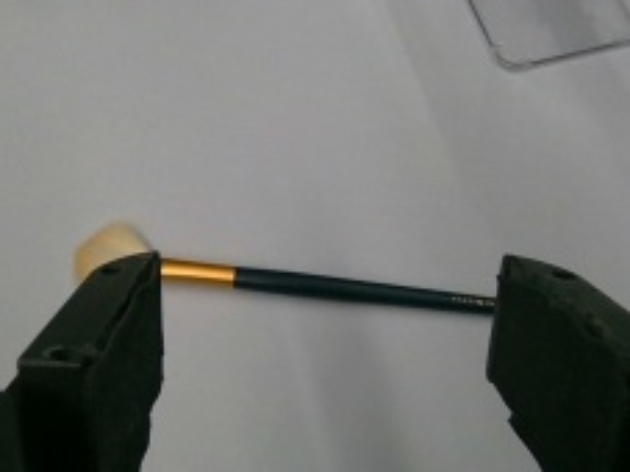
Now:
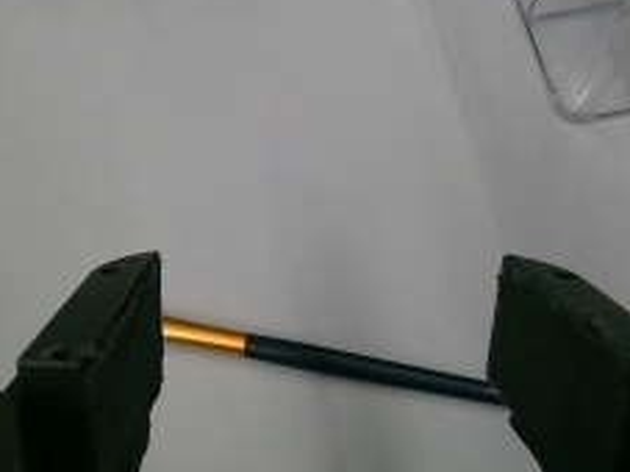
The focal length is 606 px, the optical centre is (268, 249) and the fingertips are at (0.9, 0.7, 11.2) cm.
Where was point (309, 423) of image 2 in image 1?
[294, 348]
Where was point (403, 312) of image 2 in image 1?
[375, 237]
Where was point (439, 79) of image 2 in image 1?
[392, 41]
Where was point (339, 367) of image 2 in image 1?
[323, 291]
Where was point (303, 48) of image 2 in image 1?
[268, 23]
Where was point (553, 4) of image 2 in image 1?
out of view
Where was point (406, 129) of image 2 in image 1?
[366, 86]
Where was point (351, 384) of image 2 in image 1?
[334, 304]
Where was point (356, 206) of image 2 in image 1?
[326, 154]
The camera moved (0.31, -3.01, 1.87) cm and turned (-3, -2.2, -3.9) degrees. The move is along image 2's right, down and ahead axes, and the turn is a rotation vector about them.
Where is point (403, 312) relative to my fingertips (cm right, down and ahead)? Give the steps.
In image 1: (375, 237)
Lens distortion: small
Without the rotation = (375, 237) rotated by (3, 2.2, 3.9) degrees = (401, 213)
Disparity in y = 213 − 312 = -99 px
Pixels from centre = 213 − 249 = -36 px
Depth = (focal length × move down − pixels from centre × move ahead) ÷ disparity = (606 × (-3.01) − (-36) × 1.87) ÷ (-99) = (-1824.06 − (-67.32)) ÷ (-99) = -1756.74 ÷ (-99) = 17.7 cm
Right of the camera = (x − centre x) × depth ÷ focal length = (403 − 268) × 17.7 ÷ 606 = 3.9 cm
Down from the camera = (y − centre y) × depth ÷ focal length = (312 − 249) × 17.7 ÷ 606 = 1.8 cm
Offset = (right, down, depth) − fingertips = (3.9, 1.8, 17.7) − (0.9, 0.7, 11.2) = (3.0, 1.1, 6.5) cm
Between the fingers? no
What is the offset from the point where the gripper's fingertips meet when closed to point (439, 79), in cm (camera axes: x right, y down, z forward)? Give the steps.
In image 1: (392, 41)
Lens distortion: small
Without the rotation = (392, 41) rotated by (3, 2.2, 3.9) degrees = (435, 13)
Disparity in y = 13 − 79 = -66 px
Pixels from centre = 13 − 249 = -236 px
Depth = (focal length × move down − pixels from centre × move ahead) ÷ disparity = (606 × (-3.01) − (-236) × 1.87) ÷ (-66) = (-1824.06 − (-441.32)) ÷ (-66) = -1382.74 ÷ (-66) = 21.0 cm
Right of the camera = (x − centre x) × depth ÷ focal length = (439 − 268) × 21.0 ÷ 606 = 5.9 cm
Down from the camera = (y − centre y) × depth ÷ focal length = (79 − 249) × 21.0 ÷ 606 = -5.9 cm
Offset = (right, down, depth) − fingertips = (5.9, -5.9, 21.0) − (0.9, 0.7, 11.2) = (5.0, -6.6, 9.8) cm
Between the fingers? no
